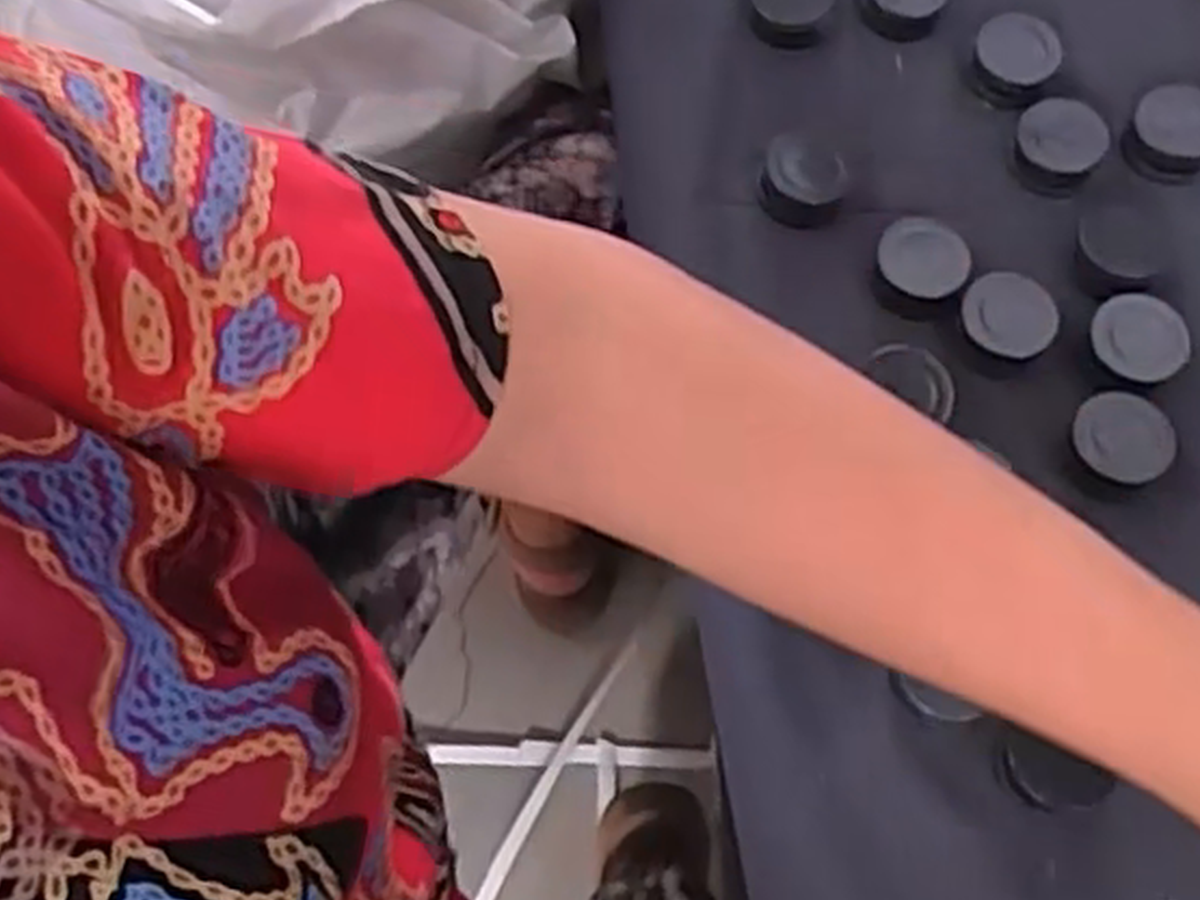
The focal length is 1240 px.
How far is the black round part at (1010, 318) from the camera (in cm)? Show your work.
Opposite edges: (960, 317), (1060, 317)
Actual span ≈ 3.5 cm
Apparent span = 1060 - 960 = 100 px
Depth = focal length × actual span / apparent span = 1240 × 3.5 / 100 = 43.4 cm
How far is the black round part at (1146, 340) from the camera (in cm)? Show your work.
Opposite edges: (1088, 340), (1191, 340)
Actual span ≈ 3.6 cm
Apparent span = 1191 - 1088 = 103 px
Depth = focal length × actual span / apparent span = 1240 × 3.6 / 103 = 43.3 cm
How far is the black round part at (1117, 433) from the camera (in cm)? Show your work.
Opposite edges: (1070, 440), (1177, 440)
Actual span ≈ 3.6 cm
Apparent span = 1177 - 1070 = 107 px
Depth = focal length × actual span / apparent span = 1240 × 3.6 / 107 = 41.7 cm
